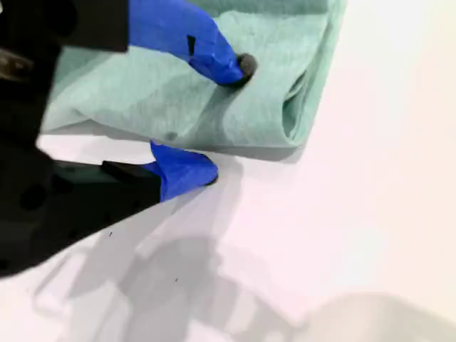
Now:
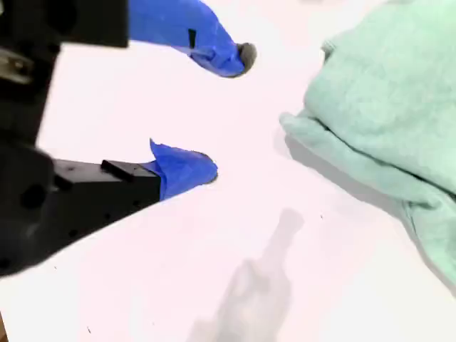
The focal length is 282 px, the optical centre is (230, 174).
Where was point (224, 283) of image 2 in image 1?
out of view
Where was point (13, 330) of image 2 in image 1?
out of view
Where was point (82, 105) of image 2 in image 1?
out of view
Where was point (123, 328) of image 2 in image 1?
out of view
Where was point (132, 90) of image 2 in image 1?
out of view
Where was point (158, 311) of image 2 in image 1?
out of view
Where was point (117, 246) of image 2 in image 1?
out of view
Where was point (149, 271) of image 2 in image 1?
out of view
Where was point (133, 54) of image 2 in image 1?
out of view
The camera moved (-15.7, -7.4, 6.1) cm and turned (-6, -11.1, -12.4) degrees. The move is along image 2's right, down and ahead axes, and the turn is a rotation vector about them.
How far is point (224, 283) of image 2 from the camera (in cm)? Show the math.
Same point in image 1: out of view, so can't triangulate
Estimated depth ~ 21.0 cm
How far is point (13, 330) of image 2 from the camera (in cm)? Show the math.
Same point in image 1: out of view, so can't triangulate
Estimated depth ~ 41.1 cm
